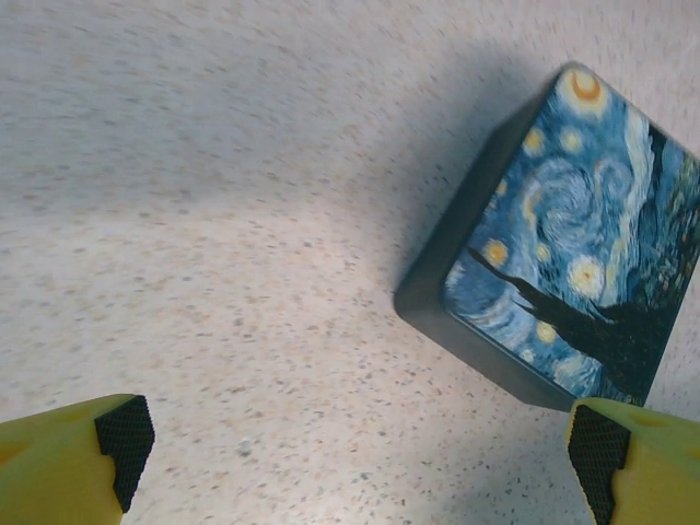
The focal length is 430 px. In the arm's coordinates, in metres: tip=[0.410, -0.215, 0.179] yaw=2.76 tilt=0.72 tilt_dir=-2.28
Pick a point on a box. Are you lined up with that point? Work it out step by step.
Box: pixel (569, 242)
Where the gripper would land, going straight down: (281, 375)
Gap right in the picture ≈ 0.141 m
Gap up in the picture ≈ 0.070 m
Picture right, in the arm's axes = (cos(yaw), sin(yaw)) = (cos(2.76), sin(2.76)) = (-0.928, 0.372)
Picture up, in the arm's axes = (-sin(yaw), cos(yaw)) = (-0.372, -0.928)
Move = gap right × picture right + gap up × picture up = 0.141 × (-0.928, 0.372) + 0.070 × (-0.372, -0.928) = (-0.157, -0.013) m
Goal = tip + move = (0.410, -0.215) + (-0.157, -0.013) = (0.253, -0.228) m
Length of the move = √((-0.157)² + (-0.013)²) = 0.158 m
Lined up (within 0.02 m)? 0.158 ≥ 0.02, so no
